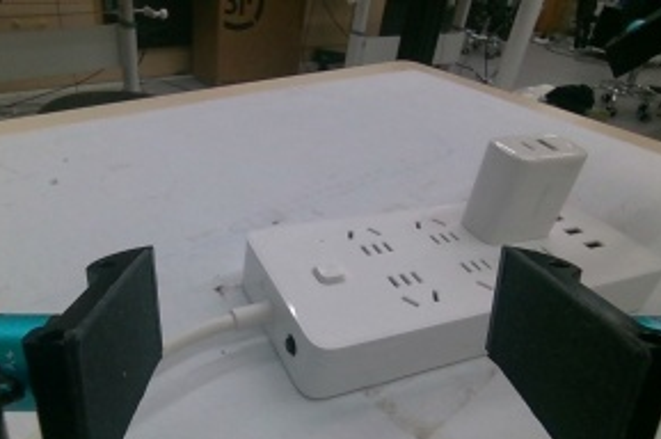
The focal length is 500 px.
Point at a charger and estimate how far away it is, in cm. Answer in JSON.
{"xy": [522, 186], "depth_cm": 24.1}
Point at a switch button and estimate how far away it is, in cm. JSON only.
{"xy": [328, 275], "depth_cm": 21.8}
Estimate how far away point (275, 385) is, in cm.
20.8
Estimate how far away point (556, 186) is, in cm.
24.9
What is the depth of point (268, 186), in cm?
35.0
